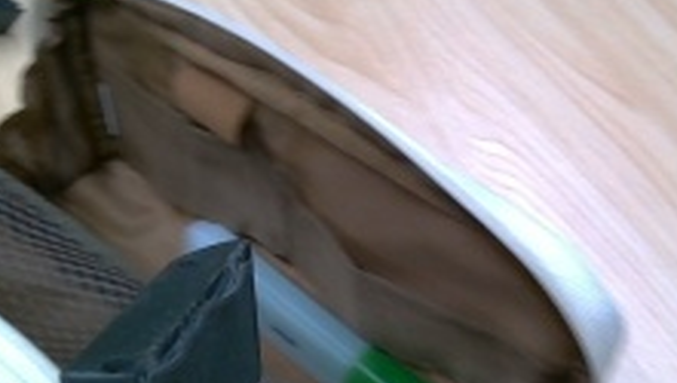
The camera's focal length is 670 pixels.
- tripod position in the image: No tripod in this image.
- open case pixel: <286, 170>
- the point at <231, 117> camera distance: 0.198 m.
